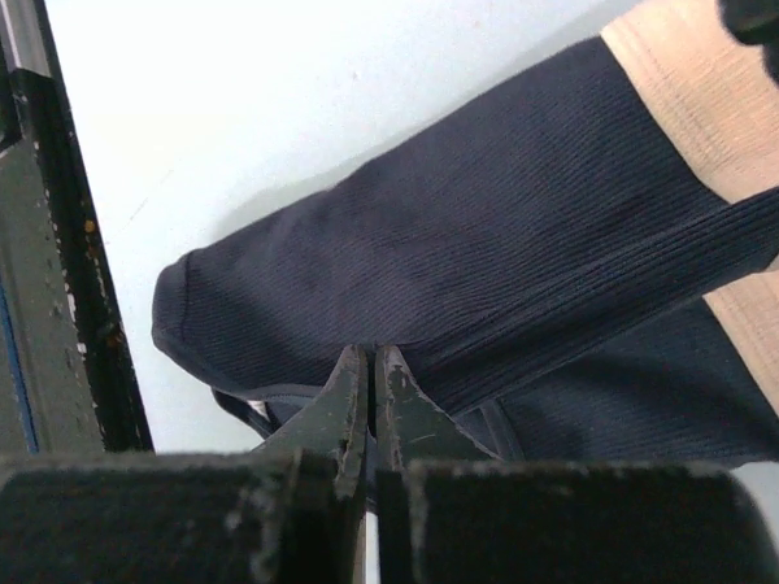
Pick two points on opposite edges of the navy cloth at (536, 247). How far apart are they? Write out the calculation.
True size ≈ 20.0 cm
Endpoints: (226, 238), (776, 255)
Apparent size = √((776 - 226)² + (255 - 238)²) = 550 px
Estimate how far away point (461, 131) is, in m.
0.199
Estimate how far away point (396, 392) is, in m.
0.107
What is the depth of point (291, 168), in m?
0.256
